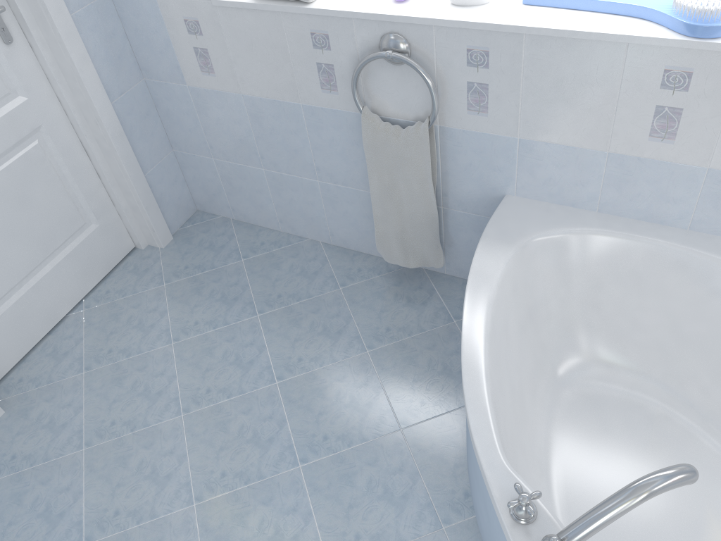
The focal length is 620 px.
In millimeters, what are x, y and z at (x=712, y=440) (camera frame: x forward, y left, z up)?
(1785, -1008, -486)

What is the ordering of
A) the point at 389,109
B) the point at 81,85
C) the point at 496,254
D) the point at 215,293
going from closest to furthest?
the point at 496,254, the point at 389,109, the point at 81,85, the point at 215,293

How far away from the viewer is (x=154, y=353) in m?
2.32

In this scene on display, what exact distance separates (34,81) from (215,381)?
1210 mm

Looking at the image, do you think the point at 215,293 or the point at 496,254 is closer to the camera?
the point at 496,254

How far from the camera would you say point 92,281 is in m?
2.59

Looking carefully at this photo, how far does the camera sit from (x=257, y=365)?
2.22 m

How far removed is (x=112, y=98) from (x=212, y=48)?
0.46 meters

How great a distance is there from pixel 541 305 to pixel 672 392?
1.52 feet

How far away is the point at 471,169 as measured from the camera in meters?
2.00

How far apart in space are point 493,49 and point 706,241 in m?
0.81

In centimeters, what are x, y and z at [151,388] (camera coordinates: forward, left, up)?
(221, 74, -42)

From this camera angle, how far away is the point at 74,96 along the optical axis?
7.38 feet

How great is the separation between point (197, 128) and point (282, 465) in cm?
136

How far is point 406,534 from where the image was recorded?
1.74m

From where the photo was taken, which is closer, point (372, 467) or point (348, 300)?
point (372, 467)

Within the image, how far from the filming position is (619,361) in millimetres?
1949

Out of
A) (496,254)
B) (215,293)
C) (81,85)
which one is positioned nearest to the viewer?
(496,254)

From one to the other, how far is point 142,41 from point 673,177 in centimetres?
185

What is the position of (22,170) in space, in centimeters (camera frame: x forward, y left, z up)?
(220, 119, 35)

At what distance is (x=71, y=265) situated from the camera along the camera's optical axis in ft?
8.13

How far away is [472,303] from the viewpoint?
1708mm
